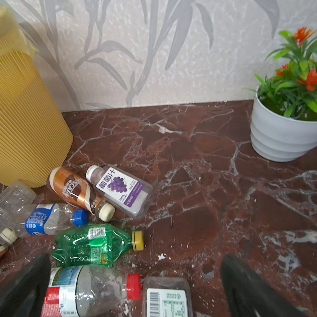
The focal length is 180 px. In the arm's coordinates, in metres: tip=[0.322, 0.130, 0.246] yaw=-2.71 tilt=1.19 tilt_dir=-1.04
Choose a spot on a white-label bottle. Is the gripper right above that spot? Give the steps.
White-label bottle: at (166, 299)
Where the gripper would land: (167, 298)
Gap right in the image ≈ -0.002 m
Gap up in the image ≈ -0.001 m
Image right, in the arm's axes = (cos(yaw), sin(yaw)) = (cos(-2.71), sin(-2.71)) = (-0.908, -0.418)
Image up, in the arm's axes = (-sin(yaw), cos(yaw)) = (0.418, -0.908)
Move = gap right × image right + gap up × image up = -0.002 × (-0.908, -0.418) + (-0.001) × (0.418, -0.908) = (0.001, 0.002) m
Goal = tip + move = (0.322, 0.130) + (0.001, 0.002) = (0.323, 0.132) m
Distance to move = √(0.001² + 0.002²) = 0.002 m
Lined up (within 0.02 m)? 0.002 < 0.02, so yes
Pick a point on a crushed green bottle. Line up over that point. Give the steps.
Crushed green bottle: at (97, 244)
Where the gripper would land: (167, 298)
Gap right in the image ≈ -0.111 m
Gap up in the image ≈ 0.074 m
Image right, in the arm's axes = (cos(yaw), sin(yaw)) = (cos(-2.71), sin(-2.71)) = (-0.908, -0.418)
Image up, in the arm's axes = (-sin(yaw), cos(yaw)) = (0.418, -0.908)
Move = gap right × image right + gap up × image up = -0.111 × (-0.908, -0.418) + 0.074 × (0.418, -0.908) = (0.132, -0.021) m
Goal = tip + move = (0.322, 0.130) + (0.132, -0.021) = (0.454, 0.109) m
Distance to move = √(0.132² + (-0.021)²) = 0.134 m
Already lined up (within 0.02 m)? 0.134 ≥ 0.02, so no
